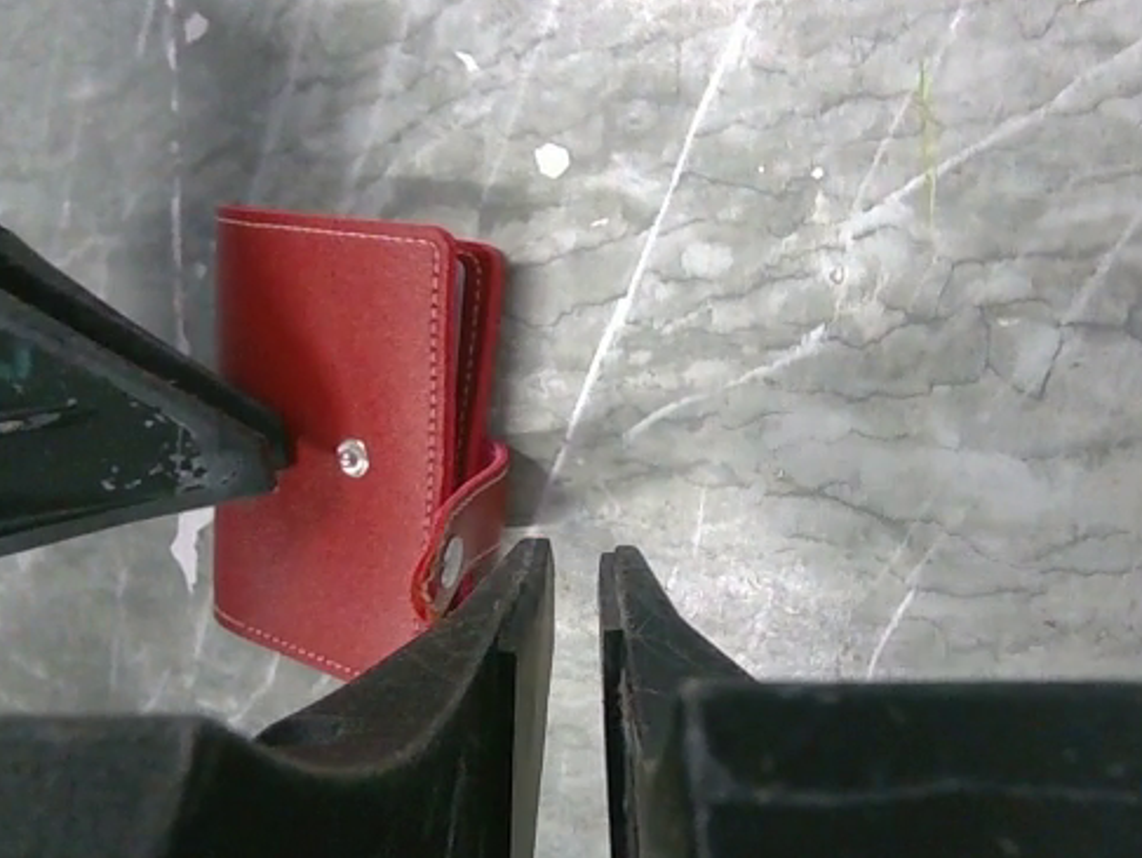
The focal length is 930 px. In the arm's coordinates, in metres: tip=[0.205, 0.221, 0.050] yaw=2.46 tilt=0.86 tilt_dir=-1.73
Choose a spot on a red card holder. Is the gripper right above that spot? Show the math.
Red card holder: at (355, 323)
Going straight down, the gripper lands at: (701, 506)
Offset right in the picture: about -0.070 m
Offset up in the picture: about 0.036 m
Picture right, in the arm's axes = (cos(yaw), sin(yaw)) = (cos(2.46), sin(2.46)) = (-0.777, 0.630)
Picture up, in the arm's axes = (-sin(yaw), cos(yaw)) = (-0.630, -0.777)
Move = offset right * picture right + offset up * picture up = -0.070 * (-0.777, 0.630) + 0.036 * (-0.630, -0.777) = (0.032, -0.072) m
Goal = tip + move = (0.205, 0.221) + (0.032, -0.072) = (0.237, 0.149) m
Length of the move = sqrt(0.032^2 + (-0.072)^2) = 0.079 m
Lined up (within 0.02 m)? 0.079 >= 0.02, so no
